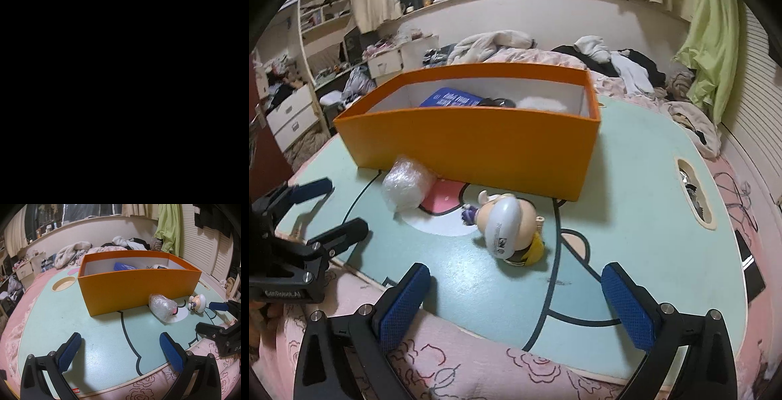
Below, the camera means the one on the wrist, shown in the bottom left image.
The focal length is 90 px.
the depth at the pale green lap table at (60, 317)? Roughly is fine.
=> ~14 centimetres.
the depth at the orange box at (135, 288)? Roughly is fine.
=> ~13 centimetres.
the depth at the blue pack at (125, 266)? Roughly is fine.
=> ~19 centimetres.
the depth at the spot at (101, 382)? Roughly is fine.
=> ~8 centimetres.
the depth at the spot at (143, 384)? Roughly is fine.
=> ~7 centimetres.
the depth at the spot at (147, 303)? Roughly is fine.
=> ~16 centimetres.
